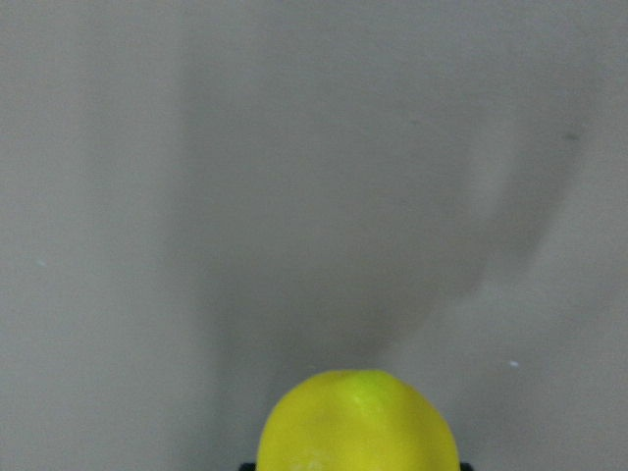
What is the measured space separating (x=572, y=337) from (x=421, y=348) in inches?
2.37

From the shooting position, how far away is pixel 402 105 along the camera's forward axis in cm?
16.9

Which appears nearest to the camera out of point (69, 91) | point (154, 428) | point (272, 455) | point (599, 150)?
point (272, 455)

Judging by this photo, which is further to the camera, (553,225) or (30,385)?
(30,385)

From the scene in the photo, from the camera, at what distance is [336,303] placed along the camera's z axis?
0.20 meters

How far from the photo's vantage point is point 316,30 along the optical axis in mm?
166

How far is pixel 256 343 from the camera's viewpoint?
21.3 cm

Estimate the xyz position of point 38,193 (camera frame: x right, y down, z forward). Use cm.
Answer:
(-12.8, -1.9, 21.0)

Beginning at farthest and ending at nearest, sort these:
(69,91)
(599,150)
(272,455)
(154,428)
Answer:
(154,428)
(69,91)
(599,150)
(272,455)

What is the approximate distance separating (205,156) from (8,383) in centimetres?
18.2

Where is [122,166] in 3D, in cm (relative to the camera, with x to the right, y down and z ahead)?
(-8.4, -2.9, 19.8)

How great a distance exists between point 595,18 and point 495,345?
0.415 ft

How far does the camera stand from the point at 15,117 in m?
0.20

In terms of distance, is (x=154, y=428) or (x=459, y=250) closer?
(x=459, y=250)

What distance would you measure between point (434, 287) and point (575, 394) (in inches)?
2.98

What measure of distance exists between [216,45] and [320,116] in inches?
1.90

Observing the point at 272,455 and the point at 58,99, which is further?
the point at 58,99

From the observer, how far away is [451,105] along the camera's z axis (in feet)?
0.54

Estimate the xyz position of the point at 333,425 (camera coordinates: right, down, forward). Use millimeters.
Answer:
(5, 53, 126)

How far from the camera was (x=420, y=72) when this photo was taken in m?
0.16

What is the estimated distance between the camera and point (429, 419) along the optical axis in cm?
13.3

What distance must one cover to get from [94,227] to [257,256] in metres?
0.08

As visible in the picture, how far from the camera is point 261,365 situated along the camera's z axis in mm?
216
